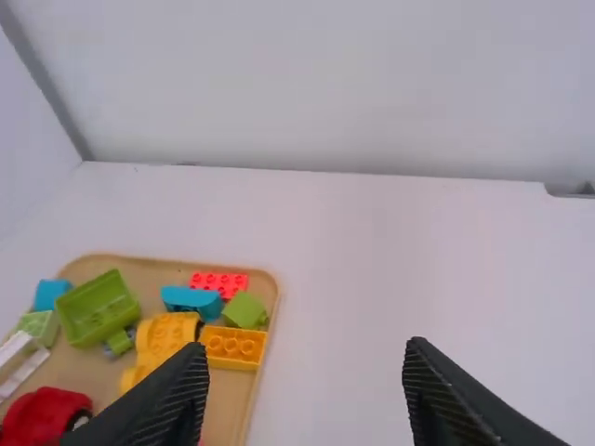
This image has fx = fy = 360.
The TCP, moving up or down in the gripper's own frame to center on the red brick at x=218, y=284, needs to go 16.1 cm down.
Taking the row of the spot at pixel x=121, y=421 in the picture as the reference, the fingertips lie above it.
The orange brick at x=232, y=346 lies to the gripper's left.
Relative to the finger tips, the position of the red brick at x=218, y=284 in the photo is higher.
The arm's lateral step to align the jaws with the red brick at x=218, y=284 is 9.6 cm left.
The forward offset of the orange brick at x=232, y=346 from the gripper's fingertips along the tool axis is 18.4 cm.
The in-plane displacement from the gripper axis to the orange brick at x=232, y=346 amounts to 6.8 cm left and 17.6 cm down.
